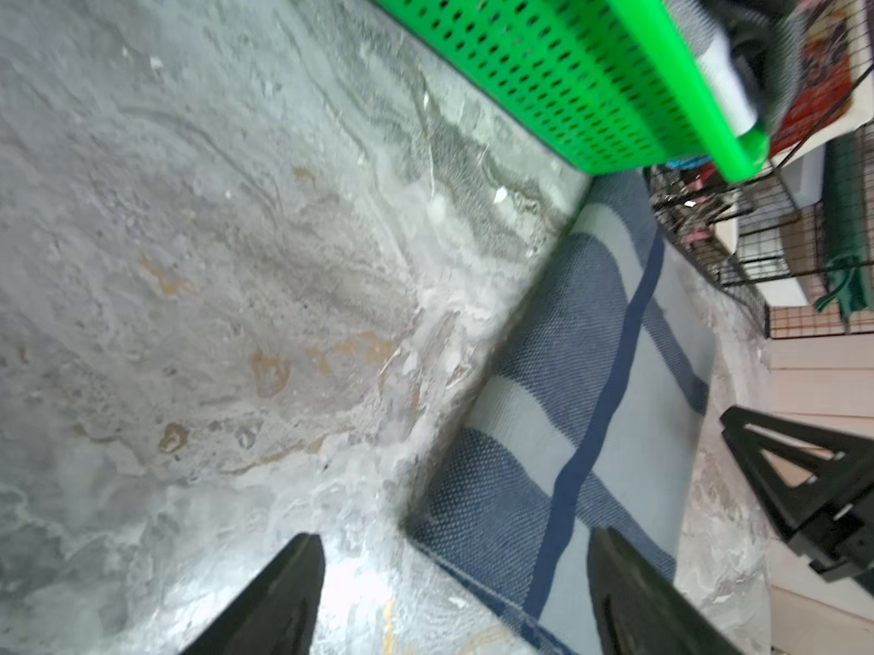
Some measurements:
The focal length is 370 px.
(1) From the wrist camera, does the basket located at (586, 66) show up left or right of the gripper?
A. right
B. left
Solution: A
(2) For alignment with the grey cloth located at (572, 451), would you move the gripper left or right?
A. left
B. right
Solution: B
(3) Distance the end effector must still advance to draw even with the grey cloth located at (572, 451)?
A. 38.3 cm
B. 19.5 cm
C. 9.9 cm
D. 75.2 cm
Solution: C
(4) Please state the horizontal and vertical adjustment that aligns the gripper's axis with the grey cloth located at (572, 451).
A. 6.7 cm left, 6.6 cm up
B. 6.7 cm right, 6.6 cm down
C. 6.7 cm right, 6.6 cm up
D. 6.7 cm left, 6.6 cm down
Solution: B
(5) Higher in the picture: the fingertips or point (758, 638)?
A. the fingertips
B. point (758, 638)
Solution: A
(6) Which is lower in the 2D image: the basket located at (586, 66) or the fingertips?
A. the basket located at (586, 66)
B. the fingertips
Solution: B
